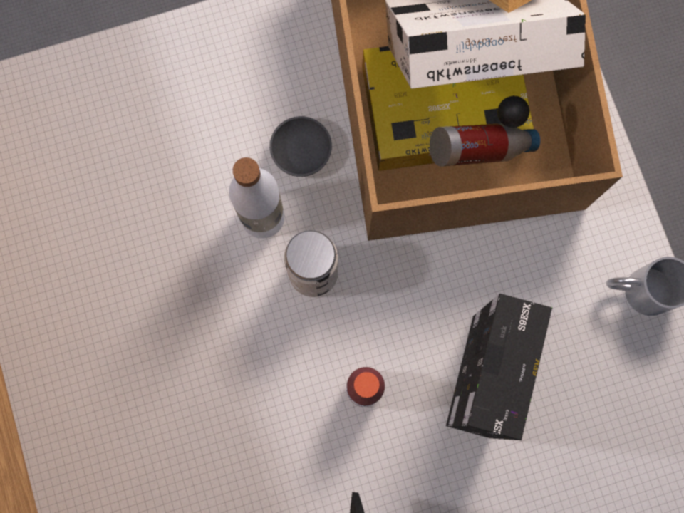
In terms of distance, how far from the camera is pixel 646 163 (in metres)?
2.122

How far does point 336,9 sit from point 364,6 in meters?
0.107

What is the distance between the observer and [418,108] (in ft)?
3.997

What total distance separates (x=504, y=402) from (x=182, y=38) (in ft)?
2.252

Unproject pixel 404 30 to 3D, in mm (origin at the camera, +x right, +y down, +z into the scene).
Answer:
(73, -263, 1075)

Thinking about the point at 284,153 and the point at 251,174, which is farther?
the point at 284,153

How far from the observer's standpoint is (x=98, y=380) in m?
1.216

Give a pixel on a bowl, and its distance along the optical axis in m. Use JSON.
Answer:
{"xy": [301, 146], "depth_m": 1.271}

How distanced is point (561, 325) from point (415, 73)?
15.81 inches

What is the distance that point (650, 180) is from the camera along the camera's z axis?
2115 mm

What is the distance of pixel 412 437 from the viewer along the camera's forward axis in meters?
1.204

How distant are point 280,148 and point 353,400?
36.5 centimetres

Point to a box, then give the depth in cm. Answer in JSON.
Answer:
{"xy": [499, 368], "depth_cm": 100.9}

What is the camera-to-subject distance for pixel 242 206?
3.620 ft

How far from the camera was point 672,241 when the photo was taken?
82.23 inches

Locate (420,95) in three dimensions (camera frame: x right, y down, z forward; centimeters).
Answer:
(10.4, -21.3, 122.1)

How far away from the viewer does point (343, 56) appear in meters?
1.222

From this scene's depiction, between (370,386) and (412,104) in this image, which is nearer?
(370,386)

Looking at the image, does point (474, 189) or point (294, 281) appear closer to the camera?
point (294, 281)
